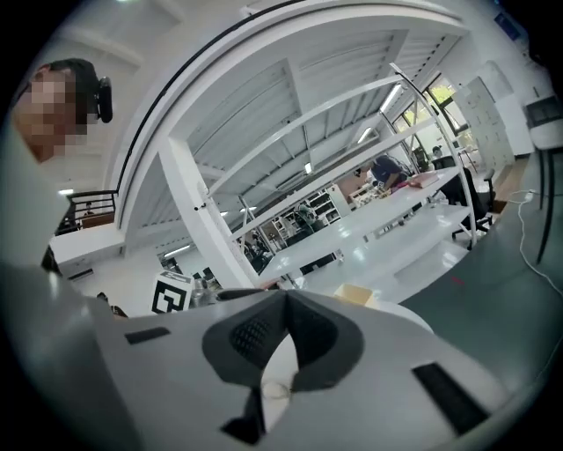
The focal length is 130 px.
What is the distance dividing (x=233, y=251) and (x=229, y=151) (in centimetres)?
190.4

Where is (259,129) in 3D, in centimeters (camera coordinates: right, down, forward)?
(-42.8, -162.1, 198.0)

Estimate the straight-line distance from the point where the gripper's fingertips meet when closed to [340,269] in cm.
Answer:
128.9

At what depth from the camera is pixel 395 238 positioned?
104.9 cm

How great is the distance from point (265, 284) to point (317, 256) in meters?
0.453

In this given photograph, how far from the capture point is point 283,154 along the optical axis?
1.168 metres

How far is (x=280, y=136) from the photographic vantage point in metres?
0.797

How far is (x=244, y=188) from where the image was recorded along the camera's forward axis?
1457 millimetres

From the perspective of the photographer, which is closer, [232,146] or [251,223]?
[251,223]

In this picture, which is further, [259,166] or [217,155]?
[217,155]

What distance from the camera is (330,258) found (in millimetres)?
1807

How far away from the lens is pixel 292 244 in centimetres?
161.7

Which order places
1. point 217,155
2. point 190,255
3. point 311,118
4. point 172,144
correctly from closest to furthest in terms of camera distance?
point 311,118 < point 172,144 < point 217,155 < point 190,255

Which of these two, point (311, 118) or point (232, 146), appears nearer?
point (311, 118)

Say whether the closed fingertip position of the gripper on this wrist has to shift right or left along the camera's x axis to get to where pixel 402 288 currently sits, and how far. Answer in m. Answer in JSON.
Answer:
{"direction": "right", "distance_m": 1.059}

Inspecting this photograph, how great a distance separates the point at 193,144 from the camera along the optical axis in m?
1.473

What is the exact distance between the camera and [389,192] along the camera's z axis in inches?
42.29

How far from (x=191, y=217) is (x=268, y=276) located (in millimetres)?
803

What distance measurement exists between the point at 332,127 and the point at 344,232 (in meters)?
1.003

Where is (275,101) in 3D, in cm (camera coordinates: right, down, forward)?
(-13.4, -180.5, 154.0)

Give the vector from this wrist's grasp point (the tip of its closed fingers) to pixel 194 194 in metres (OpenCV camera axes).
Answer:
(-0.754, -0.306, 0.875)

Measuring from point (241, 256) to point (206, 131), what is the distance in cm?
170.3

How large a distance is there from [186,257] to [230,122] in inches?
185.33

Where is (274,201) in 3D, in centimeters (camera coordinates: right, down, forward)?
(-36.5, -77.5, 442.4)

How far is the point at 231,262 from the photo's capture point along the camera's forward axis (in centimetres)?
100.8

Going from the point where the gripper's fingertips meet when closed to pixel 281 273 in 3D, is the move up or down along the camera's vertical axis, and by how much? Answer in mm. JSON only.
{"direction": "down", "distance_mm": 328}

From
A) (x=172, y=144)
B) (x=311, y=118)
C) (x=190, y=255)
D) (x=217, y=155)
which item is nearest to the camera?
(x=311, y=118)
